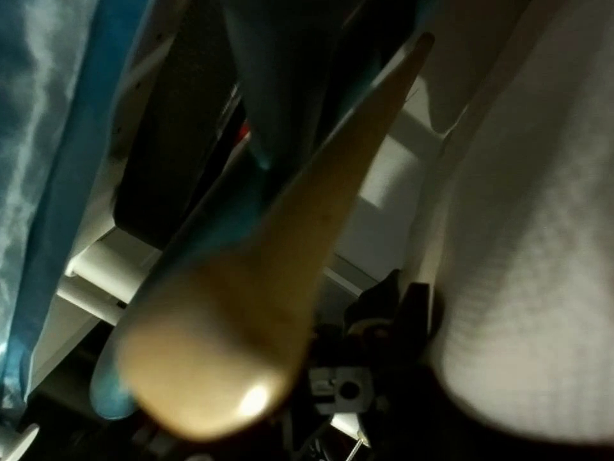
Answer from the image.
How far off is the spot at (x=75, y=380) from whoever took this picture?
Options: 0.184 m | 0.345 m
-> 0.345 m
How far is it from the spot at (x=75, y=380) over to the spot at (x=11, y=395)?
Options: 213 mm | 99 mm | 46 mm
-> 213 mm
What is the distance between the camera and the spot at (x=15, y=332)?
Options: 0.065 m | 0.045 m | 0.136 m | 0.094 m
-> 0.136 m
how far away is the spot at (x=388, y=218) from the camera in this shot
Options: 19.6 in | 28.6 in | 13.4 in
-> 19.6 in
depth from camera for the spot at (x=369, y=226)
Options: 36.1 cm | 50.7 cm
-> 50.7 cm
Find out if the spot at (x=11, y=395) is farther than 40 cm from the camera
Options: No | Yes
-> No
